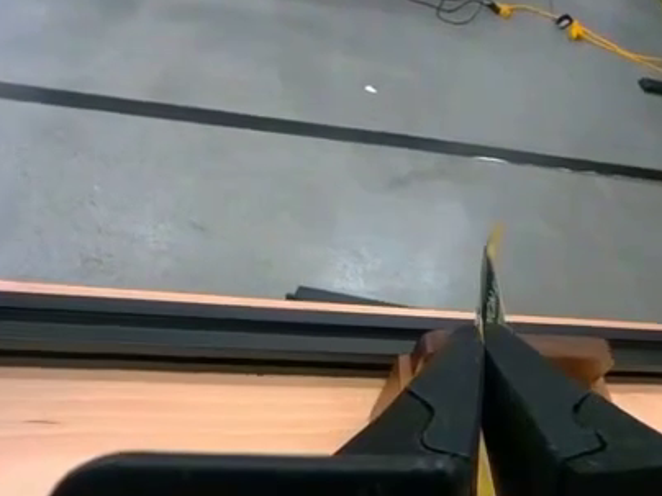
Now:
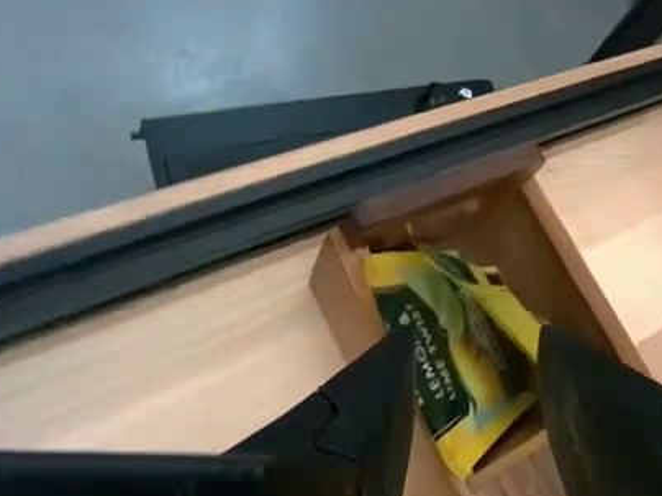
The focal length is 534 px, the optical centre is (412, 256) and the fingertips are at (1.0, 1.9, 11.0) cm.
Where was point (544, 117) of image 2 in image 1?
[635, 348]
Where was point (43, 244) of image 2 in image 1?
[183, 300]
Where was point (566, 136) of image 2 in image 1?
[655, 376]
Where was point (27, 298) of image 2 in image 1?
[151, 329]
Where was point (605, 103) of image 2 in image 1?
out of view
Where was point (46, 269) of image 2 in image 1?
[176, 315]
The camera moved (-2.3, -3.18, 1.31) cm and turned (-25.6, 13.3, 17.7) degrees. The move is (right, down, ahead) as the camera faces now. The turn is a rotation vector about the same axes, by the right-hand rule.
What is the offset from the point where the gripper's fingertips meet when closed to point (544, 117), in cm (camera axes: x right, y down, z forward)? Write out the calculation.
Same point in image 1: (635, 348)
Lens distortion: small
Without the rotation = (635, 348) rotated by (25.6, -13.3, -17.7) degrees = (487, 56)
Parallax in y = 56 - 117 = -61 px
Pixels from centre = 56 - 256 = -200 px
Depth = (focal length * move down - pixels from centre * move ahead) / parallax = (534 * (-3.18) - (-200) * 1.31) / (-61) = (-1698.12 - (-262)) / (-61) = -1436.12 / (-61) = 23.5 cm
Right of the camera = (x - centre x) * depth / focal length = (544 - 412) * 23.5 / 534 = 5.8 cm
Down from the camera = (y - centre y) * depth / focal length = (117 - 256) * 23.5 / 534 = -6.1 cm
From the fingertips = (right, down, depth) - fingertips = (5.8, -6.1, 23.5) - (1.0, 1.9, 11.0) = (4.8, -8.0, 12.5) cm
Between the fingers? no
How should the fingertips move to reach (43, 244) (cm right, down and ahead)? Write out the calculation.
Same point in image 1: (183, 300)
Lens distortion: small
Without the rotation = (183, 300) rotated by (25.6, -13.3, -17.7) degrees = (-5, 150)
Parallax in y = 150 - 244 = -94 px
Pixels from centre = 150 - 256 = -106 px
Depth = (focal length * move down - pixels from centre * move ahead) / parallax = (534 * (-3.18) - (-106) * 1.31) / (-94) = (-1698.12 - (-138.86)) / (-94) = -1559.26 / (-94) = 16.6 cm
Right of the camera = (x - centre x) * depth / focal length = (43 - 412) * 16.6 / 534 = -11.5 cm
Down from the camera = (y - centre y) * depth / focal length = (244 - 256) * 16.6 / 534 = -0.4 cm
From the fingertips = (right, down, depth) - fingertips = (-11.5, -0.4, 16.6) - (1.0, 1.9, 11.0) = (-12.5, -2.3, 5.6) cm
Between the fingers? no
